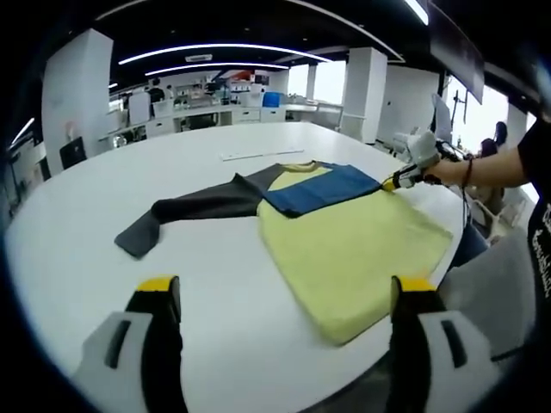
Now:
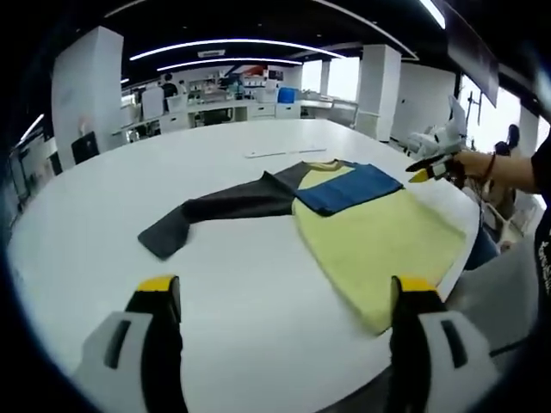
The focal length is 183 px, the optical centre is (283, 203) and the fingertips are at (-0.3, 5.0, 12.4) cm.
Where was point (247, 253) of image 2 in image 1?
[210, 253]
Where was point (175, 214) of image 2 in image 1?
[148, 215]
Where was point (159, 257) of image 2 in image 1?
[134, 256]
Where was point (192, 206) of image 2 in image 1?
[161, 206]
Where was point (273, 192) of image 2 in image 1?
[242, 193]
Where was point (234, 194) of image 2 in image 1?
[204, 196]
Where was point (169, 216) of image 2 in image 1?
[144, 217]
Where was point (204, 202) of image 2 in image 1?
[173, 203]
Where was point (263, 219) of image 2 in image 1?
[229, 220]
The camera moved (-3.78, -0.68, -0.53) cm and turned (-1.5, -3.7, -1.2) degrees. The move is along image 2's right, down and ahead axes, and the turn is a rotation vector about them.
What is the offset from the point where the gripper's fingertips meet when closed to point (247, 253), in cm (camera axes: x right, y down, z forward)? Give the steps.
Same point in image 1: (210, 253)
Lens distortion: too large to triangulate
Estimated depth ≈ 25.0 cm
Right of the camera ≈ -5.1 cm
Down from the camera ≈ 7.1 cm
Offset = (right, down, depth) − fingertips = (-5.1, 7.1, 25.0) − (-0.3, 5.0, 12.4) = (-4.8, 2.1, 12.6) cm
Between the fingers? no
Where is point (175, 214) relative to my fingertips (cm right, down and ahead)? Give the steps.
Same point in image 1: (148, 215)
Lens distortion: too large to triangulate
Estimated depth ≈ 27.6 cm
Right of the camera ≈ -18.8 cm
Down from the camera ≈ 1.9 cm
Offset = (right, down, depth) − fingertips = (-18.8, 1.9, 27.6) − (-0.3, 5.0, 12.4) = (-18.5, -3.1, 15.2) cm
Between the fingers? no
